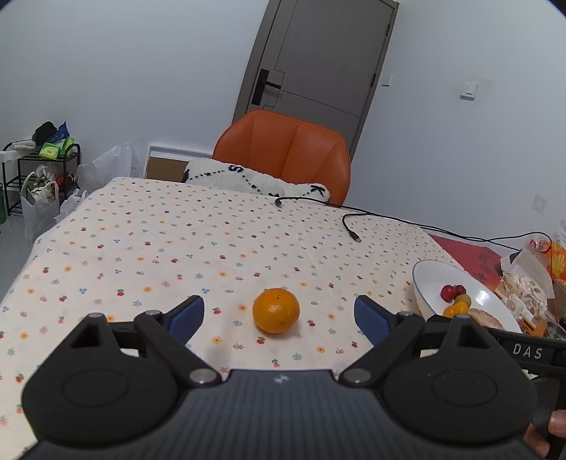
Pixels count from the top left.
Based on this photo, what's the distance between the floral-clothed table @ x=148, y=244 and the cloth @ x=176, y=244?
1.3 in
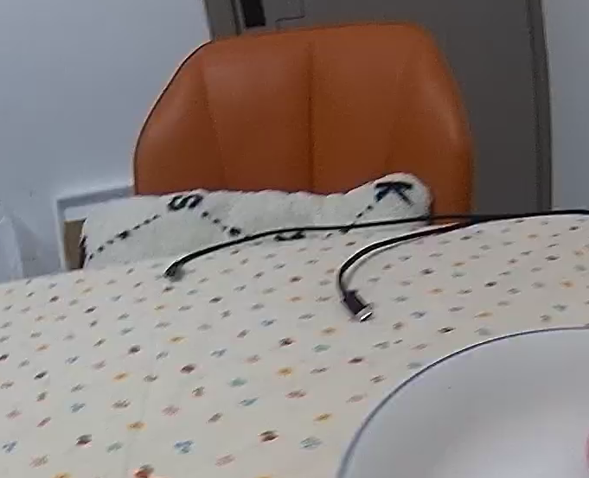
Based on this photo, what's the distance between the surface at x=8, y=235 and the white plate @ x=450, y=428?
58.3 in
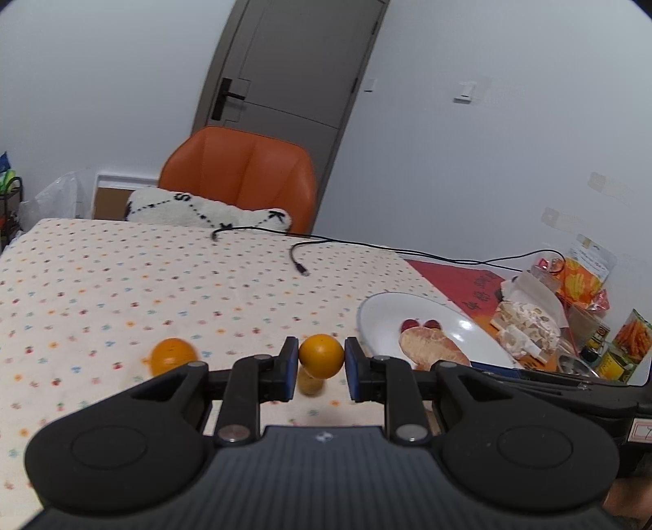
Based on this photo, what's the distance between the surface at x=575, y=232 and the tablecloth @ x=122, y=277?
40.9 in
